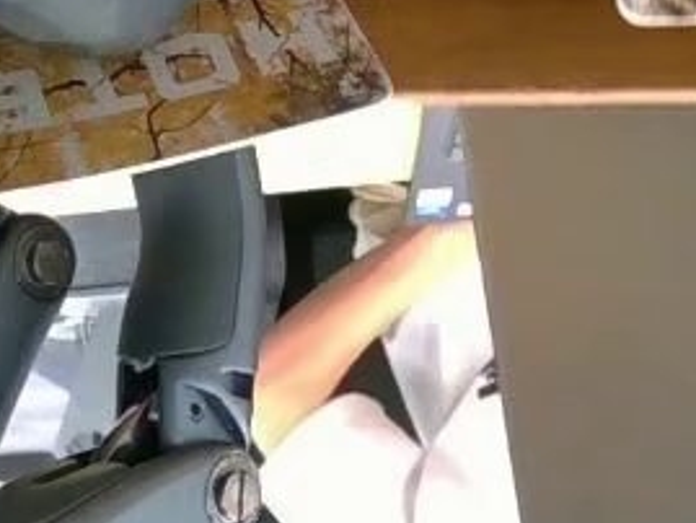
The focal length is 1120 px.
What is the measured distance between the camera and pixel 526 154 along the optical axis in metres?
0.36

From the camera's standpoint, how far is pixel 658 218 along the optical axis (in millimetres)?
345

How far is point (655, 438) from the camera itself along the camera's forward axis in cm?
31.4

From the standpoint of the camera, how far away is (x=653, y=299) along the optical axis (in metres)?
0.33

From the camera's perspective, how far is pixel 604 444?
1.027ft

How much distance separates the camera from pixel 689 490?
30.6cm

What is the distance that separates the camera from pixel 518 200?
350 millimetres

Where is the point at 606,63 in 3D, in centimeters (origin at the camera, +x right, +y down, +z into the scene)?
(3.4, -2.7, 15.8)

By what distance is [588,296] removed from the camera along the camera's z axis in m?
0.33

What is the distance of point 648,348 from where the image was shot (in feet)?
1.07
